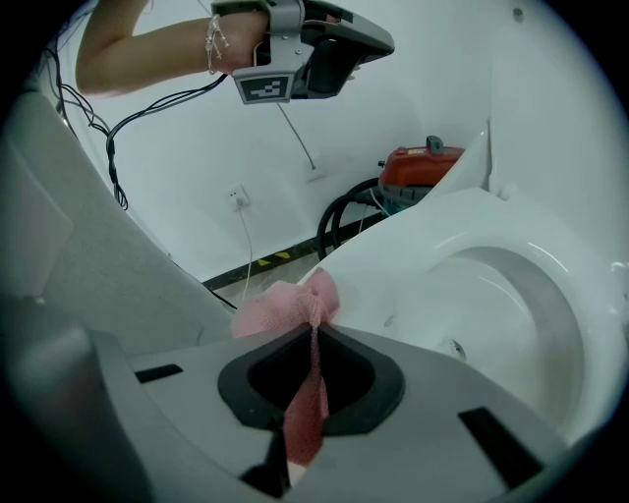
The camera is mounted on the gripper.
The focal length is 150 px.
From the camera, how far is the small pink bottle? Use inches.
No small pink bottle visible.
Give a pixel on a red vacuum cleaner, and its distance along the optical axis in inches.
(422, 166), 12.7 inches
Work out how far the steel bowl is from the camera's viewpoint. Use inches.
Steel bowl not visible.
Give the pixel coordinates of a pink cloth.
(279, 308)
